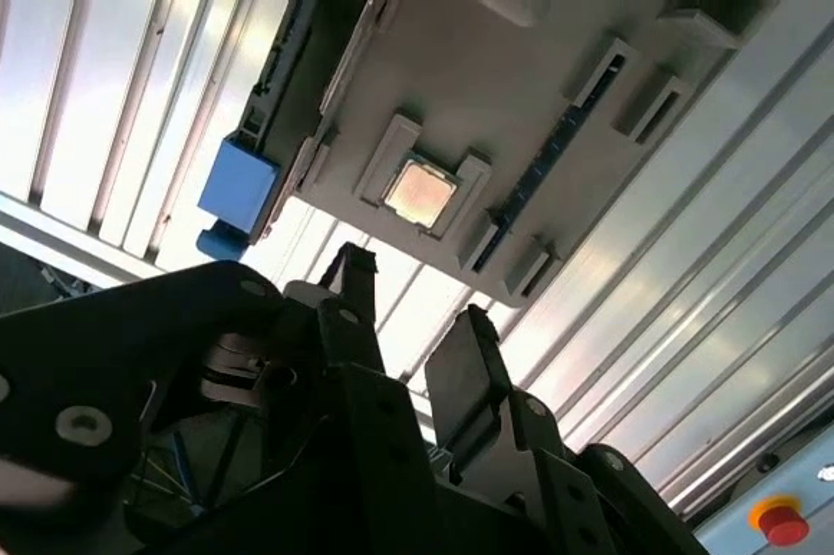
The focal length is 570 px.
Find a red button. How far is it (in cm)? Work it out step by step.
Position in the image: (784, 529)
Edges: (768, 541), (796, 512)
Size in the image = sqrt((796 - 768)**2 + (541 - 512)**2) = 40 px
Actual size ~ 2.9 cm
Depth = focal length * actual size / size in the image = 570 * 2.9 / 40 = 41.3 cm
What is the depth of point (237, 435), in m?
1.44
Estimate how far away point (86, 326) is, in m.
0.09
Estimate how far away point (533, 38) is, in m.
0.30
